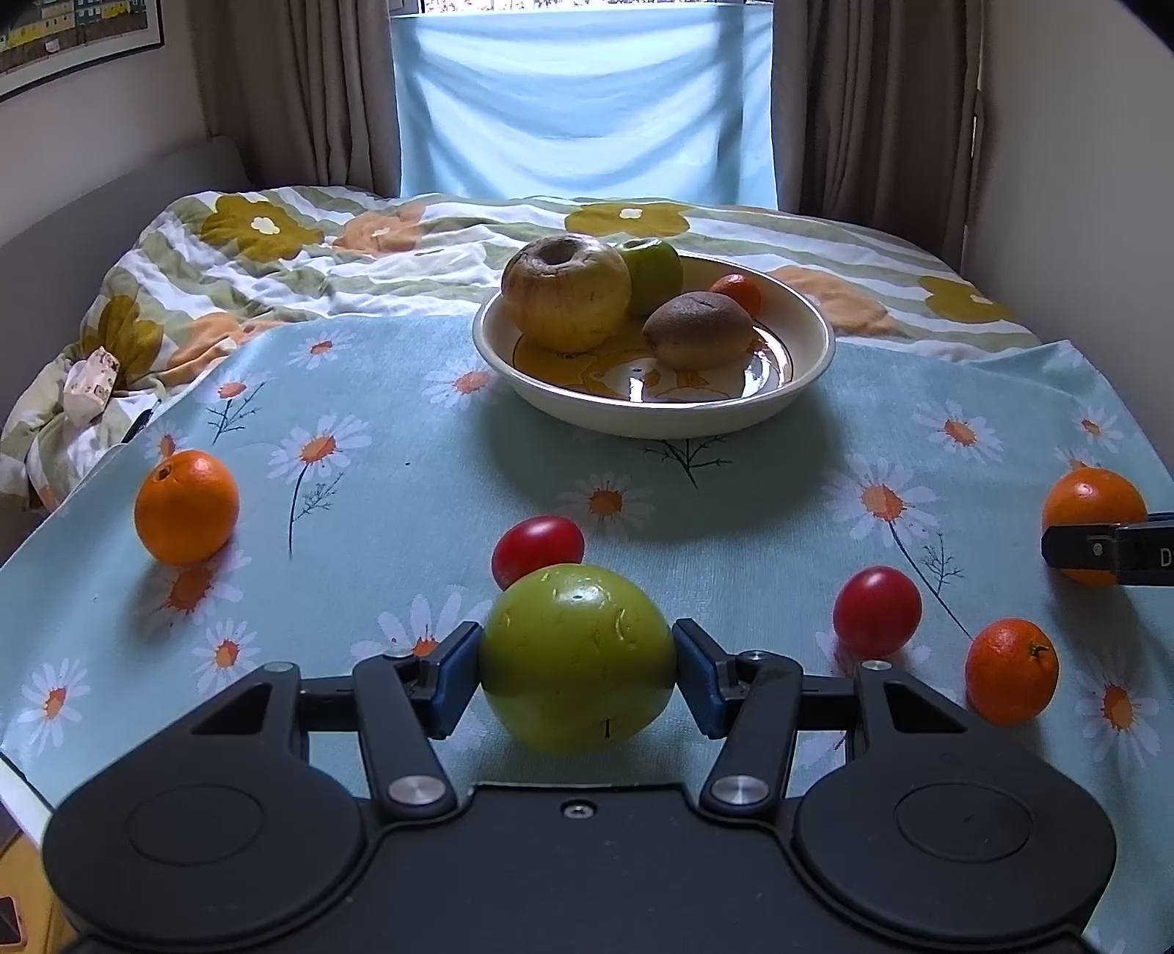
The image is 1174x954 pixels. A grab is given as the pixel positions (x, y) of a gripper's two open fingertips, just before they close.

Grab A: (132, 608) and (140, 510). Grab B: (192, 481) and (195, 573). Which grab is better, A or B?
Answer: B

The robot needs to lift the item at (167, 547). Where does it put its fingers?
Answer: [[133, 549], [261, 500]]

